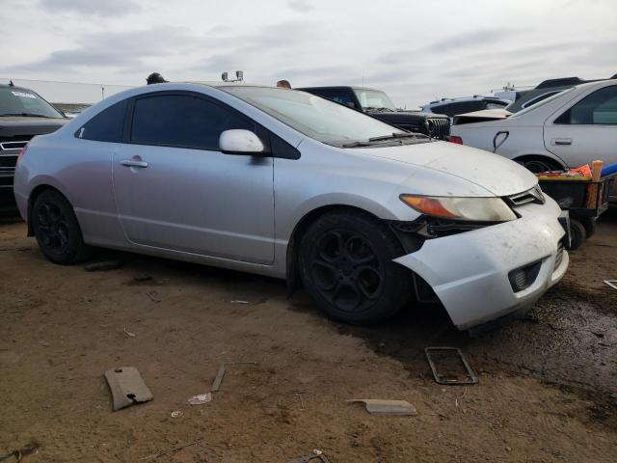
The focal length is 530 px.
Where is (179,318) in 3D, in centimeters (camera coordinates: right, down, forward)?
(-84, 57, 350)

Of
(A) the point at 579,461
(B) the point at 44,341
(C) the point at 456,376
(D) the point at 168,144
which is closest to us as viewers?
(A) the point at 579,461

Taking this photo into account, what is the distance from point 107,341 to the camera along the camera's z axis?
10.4 feet

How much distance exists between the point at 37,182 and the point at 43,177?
112 millimetres

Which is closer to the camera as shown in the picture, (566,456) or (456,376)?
(566,456)

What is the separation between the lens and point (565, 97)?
582 centimetres

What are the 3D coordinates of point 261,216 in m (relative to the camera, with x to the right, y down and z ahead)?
(-0.31, -0.10, 3.49)

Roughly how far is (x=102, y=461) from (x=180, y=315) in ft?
4.93

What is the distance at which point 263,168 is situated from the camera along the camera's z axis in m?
3.48

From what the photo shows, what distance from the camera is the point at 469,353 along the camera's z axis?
2.95 metres

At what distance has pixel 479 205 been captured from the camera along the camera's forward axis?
9.58 ft

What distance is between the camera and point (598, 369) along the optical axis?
8.99ft

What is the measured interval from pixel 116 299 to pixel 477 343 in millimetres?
2514

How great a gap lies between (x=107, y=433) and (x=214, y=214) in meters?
1.73

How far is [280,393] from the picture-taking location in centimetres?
257

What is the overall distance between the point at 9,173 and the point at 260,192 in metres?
4.54

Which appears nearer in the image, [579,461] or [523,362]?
[579,461]

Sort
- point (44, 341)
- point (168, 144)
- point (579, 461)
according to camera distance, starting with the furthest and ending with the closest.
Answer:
point (168, 144), point (44, 341), point (579, 461)

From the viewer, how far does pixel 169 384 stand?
2.66 m

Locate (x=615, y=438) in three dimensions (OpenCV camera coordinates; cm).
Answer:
(125, 84, 217)

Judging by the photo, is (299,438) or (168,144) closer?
(299,438)

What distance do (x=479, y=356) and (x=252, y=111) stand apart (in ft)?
6.96

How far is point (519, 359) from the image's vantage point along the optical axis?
2.87 meters
